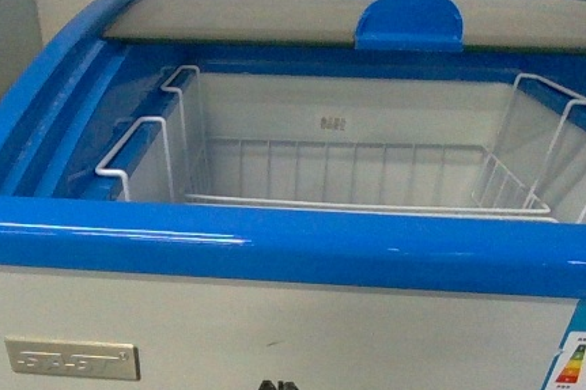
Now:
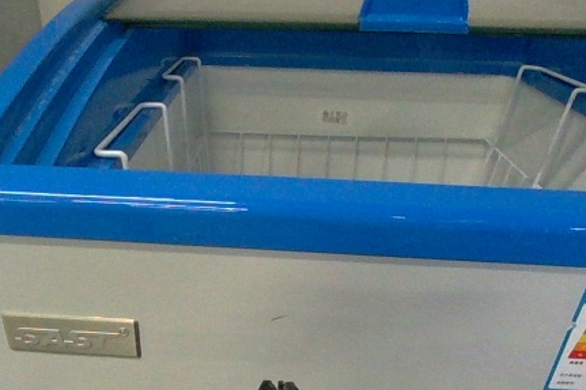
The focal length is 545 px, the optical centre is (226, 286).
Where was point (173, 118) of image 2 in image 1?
[172, 131]
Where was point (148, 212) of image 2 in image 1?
[148, 245]
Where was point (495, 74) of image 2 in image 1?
[493, 81]
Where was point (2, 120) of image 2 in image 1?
[4, 147]
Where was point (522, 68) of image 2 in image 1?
[520, 76]
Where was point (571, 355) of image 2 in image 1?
[558, 379]
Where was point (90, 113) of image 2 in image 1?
[90, 133]
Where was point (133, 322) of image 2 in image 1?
[133, 347]
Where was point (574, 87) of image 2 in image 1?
[570, 98]
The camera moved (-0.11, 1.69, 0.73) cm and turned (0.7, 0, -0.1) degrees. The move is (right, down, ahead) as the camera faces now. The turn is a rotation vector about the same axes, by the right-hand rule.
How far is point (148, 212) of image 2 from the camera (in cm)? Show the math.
Same point in image 1: (148, 245)
Lens distortion: small
Corrected for the turn = (148, 245) rotated by (-0.7, 0, 0.1) degrees = (148, 252)
Disparity in y = 252 - 212 = 40 px
Pixels from centre = 252 - 286 = -34 px
Depth = (focal length × move down - pixels from centre × move ahead) / disparity = (545 × 1.69 - (-34) × 0.73) / 40 = (921.05 - (-24.82)) / 40 = 945.87 / 40 = 23.6 cm
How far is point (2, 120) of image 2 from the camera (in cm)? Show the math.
Same point in image 1: (4, 147)
Lens distortion: small
Corrected for the turn = (4, 147) rotated by (-0.7, 0, 0.1) degrees = (5, 154)
Disparity in y = 154 - 120 = 34 px
Pixels from centre = 154 - 286 = -132 px
Depth = (focal length × move down - pixels from centre × move ahead) / disparity = (545 × 1.69 - (-132) × 0.73) / 34 = (921.05 - (-96.36)) / 34 = 1017.41 / 34 = 29.9 cm
